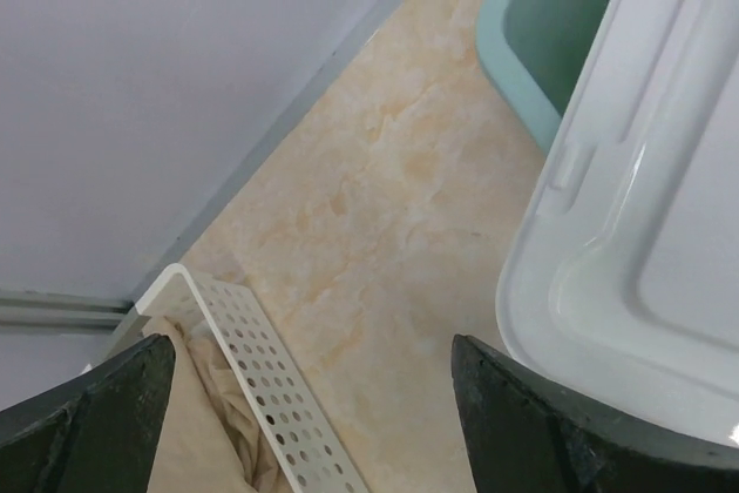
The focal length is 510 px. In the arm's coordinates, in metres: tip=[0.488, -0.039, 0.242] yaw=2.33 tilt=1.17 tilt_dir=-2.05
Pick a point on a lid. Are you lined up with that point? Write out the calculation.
Lid: pixel (648, 286)
Spot straight below the gripper: (524, 364)
Error right in the image: about 0.081 m
Error up in the image: about 0.018 m
Image right, in the arm's axes = (cos(yaw), sin(yaw)) = (cos(2.33), sin(2.33)) = (-0.688, 0.725)
Image up, in the arm's axes = (-sin(yaw), cos(yaw)) = (-0.725, -0.688)
Move = error right * image right + error up * image up = 0.081 * (-0.688, 0.725) + 0.018 * (-0.725, -0.688) = (-0.069, 0.046) m
Target = tip + move = (0.488, -0.039) + (-0.069, 0.046) = (0.419, 0.007) m
Length of the move = sqrt((-0.069)^2 + 0.046^2) = 0.083 m
Lined up (within 0.02 m)? 0.083 >= 0.02, so no
